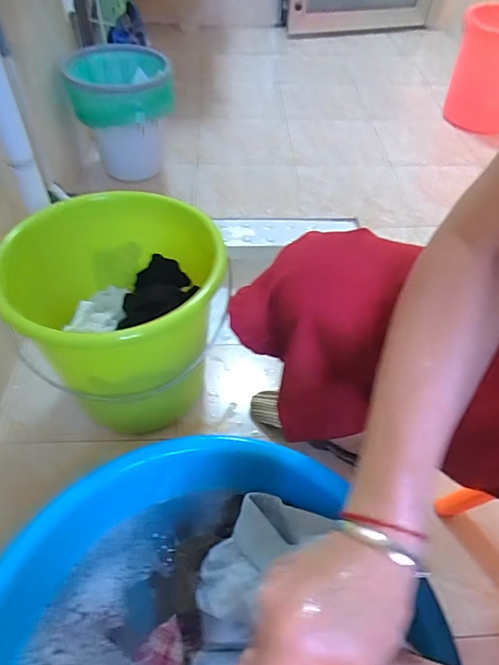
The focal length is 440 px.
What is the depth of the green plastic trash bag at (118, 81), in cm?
104.6
